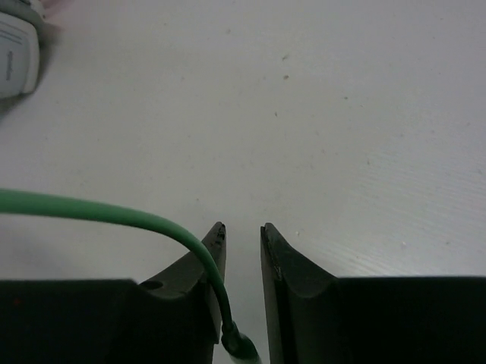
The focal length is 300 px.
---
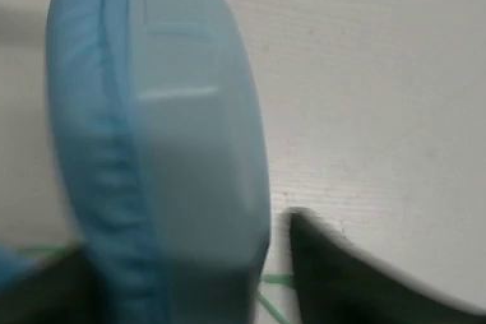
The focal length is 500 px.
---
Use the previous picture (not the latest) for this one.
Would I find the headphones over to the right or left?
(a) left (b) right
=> a
